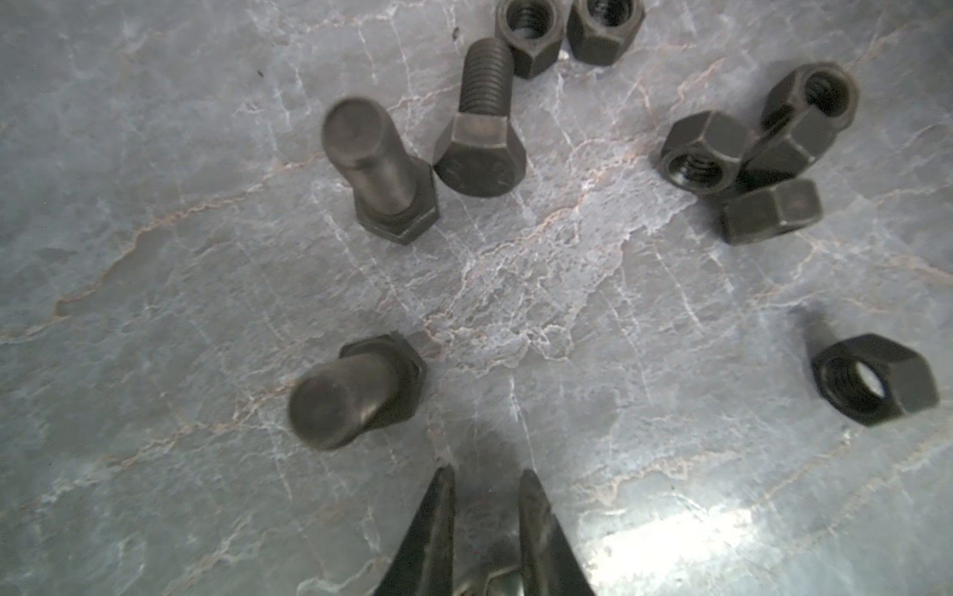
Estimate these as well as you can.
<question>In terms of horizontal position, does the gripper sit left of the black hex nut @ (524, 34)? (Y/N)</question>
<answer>Y</answer>
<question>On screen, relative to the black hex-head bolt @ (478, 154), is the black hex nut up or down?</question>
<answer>up</answer>
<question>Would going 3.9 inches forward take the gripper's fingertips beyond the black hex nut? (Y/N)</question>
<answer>Y</answer>
